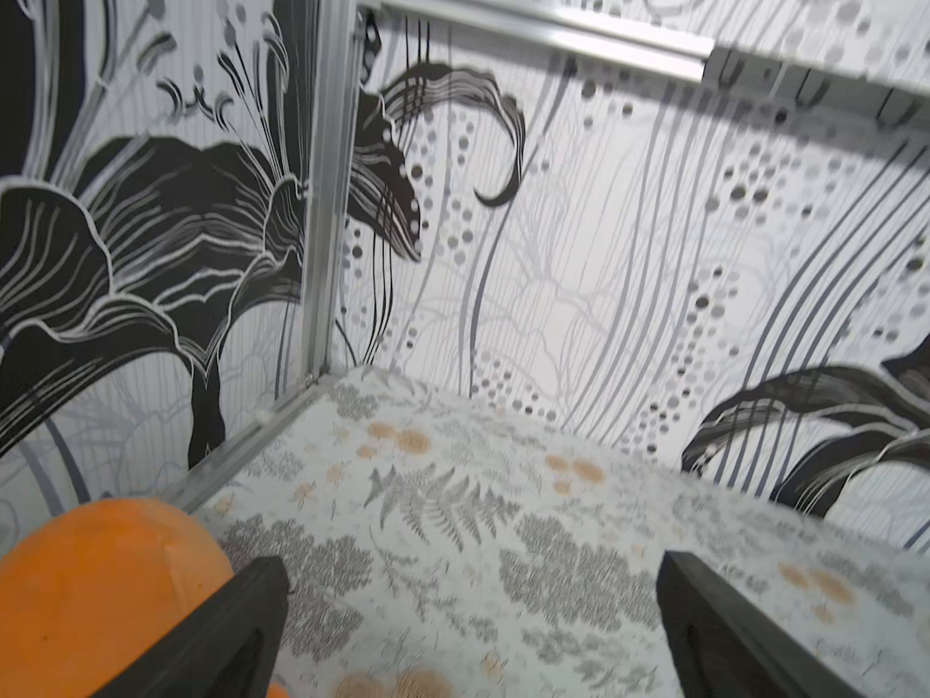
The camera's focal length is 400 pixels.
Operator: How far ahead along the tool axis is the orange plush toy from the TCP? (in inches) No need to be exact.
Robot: 2 inches
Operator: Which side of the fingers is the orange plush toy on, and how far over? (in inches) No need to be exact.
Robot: left by 7 inches
